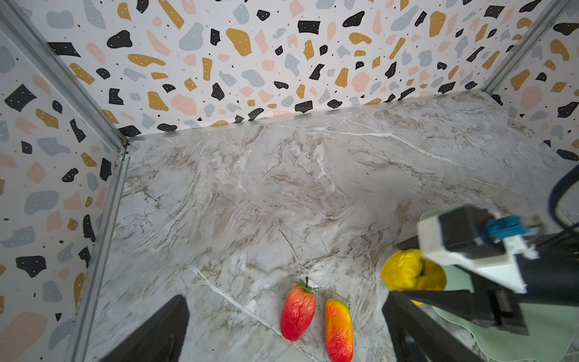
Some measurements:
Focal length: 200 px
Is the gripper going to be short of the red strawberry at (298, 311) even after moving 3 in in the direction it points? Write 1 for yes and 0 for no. 1
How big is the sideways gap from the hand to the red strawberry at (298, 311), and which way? Right: 0.022 m.
